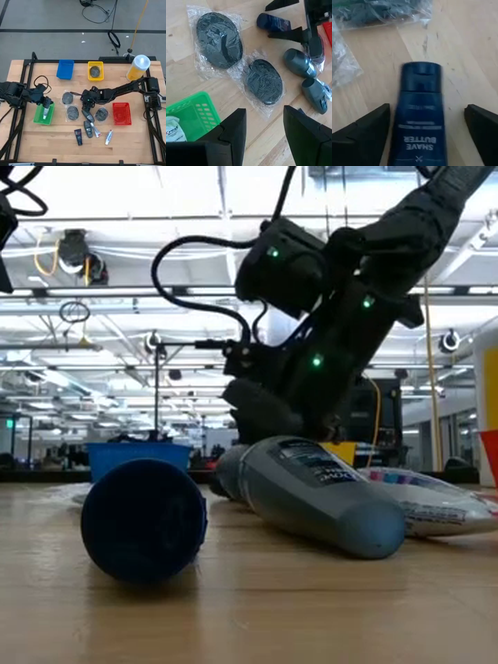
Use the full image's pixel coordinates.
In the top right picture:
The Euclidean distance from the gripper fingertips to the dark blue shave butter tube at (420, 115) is 2.6 cm.
